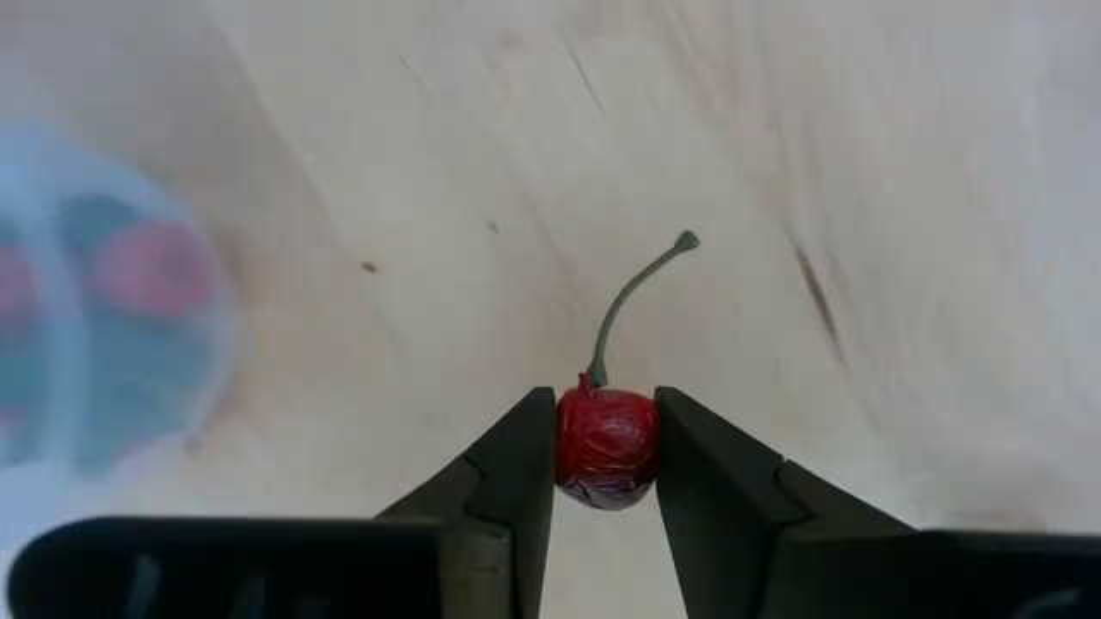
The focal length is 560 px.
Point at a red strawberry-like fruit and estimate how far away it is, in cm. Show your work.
Location: (150, 267)
Edge pixels: (148, 314), (159, 222)
Span in pixels = √((159 - 148)² + (314 - 222)²) = 93 px
Real span ≈ 2.4 cm
Depth = focal length × real span / span in pixels = 560 × 2.4 / 93 = 14.5 cm
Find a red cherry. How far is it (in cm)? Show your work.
Location: (18, 275)
Edge pixels: (18, 250), (18, 317)
Span in pixels = 317 - 250 = 67 px
Real span ≈ 1.8 cm
Depth = focal length × real span / span in pixels = 560 × 1.8 / 67 = 15.0 cm
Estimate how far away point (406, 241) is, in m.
0.139
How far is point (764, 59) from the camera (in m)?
0.130
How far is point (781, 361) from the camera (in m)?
0.135
